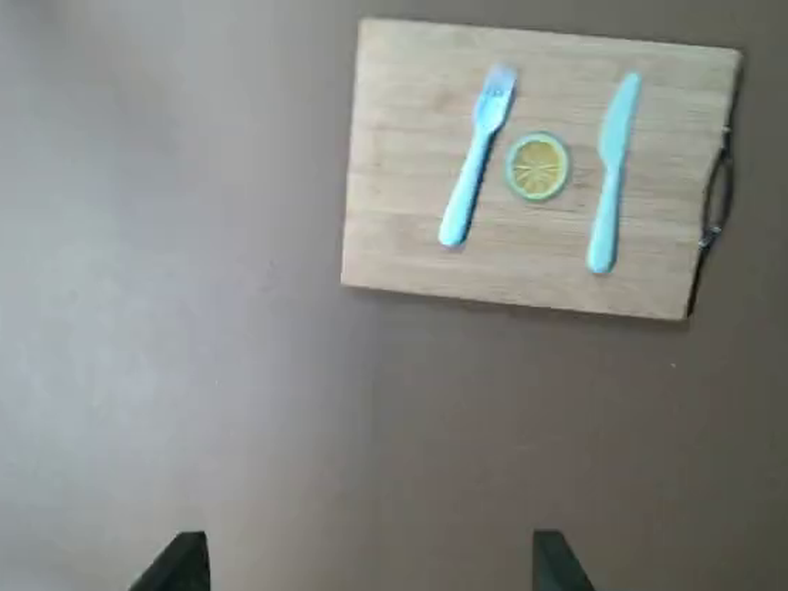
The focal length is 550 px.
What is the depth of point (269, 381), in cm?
58.3
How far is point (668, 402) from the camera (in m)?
0.555
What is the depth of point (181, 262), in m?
0.563
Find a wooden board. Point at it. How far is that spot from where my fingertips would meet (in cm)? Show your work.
Where the fingertips would meet: at (374, 536), depth ≈ 15.6 cm
Wooden board: at (420, 71), depth ≈ 49.8 cm
Ahead = object depth − fingertip depth = 49.8 − 15.6 = 34.2 cm
Right of the fingertips ≈ 2.3 cm
Down from the fingertips ≈ -30.2 cm
Total distance = √(ahead² + right² + down²) = √(34.2² + 2.3² + (-30.2)²) = 45.7 cm
